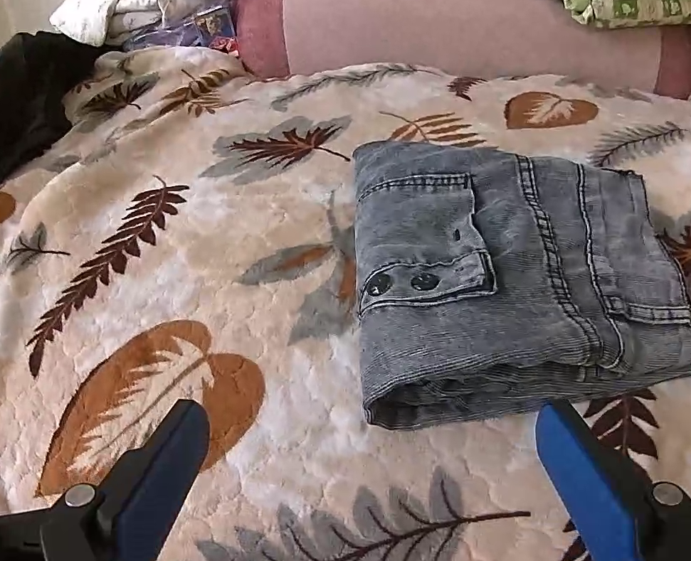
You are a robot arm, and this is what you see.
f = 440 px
Work out how far the spot at pixel (341, 168) is from the camera's viewpoint.
Options: 0.750 metres | 0.391 metres | 0.204 metres
Answer: 0.391 metres
what is distance between the spot at pixel (8, 291) and the spot at pixel (583, 225)
Options: 0.440 metres | 0.297 metres | 0.200 metres
Answer: 0.440 metres
What's the camera's distance to the spot at pixel (583, 225)?
Options: 0.024 metres | 0.052 metres | 0.251 metres | 0.114 metres
Answer: 0.251 metres
From where the camera stands, is the spot at pixel (125, 173) or the spot at pixel (651, 278) closer?
Options: the spot at pixel (125, 173) | the spot at pixel (651, 278)
Answer: the spot at pixel (651, 278)
At what distance from the camera does the spot at pixel (487, 183) appear?
Options: 0.595 metres | 0.408 metres | 0.280 metres
Answer: 0.280 metres
Range to the spot at pixel (154, 379)?
Options: 0.467 metres | 0.066 metres | 0.243 metres | 0.127 metres
Answer: 0.243 metres
Would you say the spot at pixel (8, 291) sits under 0.2 metres away from the camera?
Options: No | Yes
Answer: No
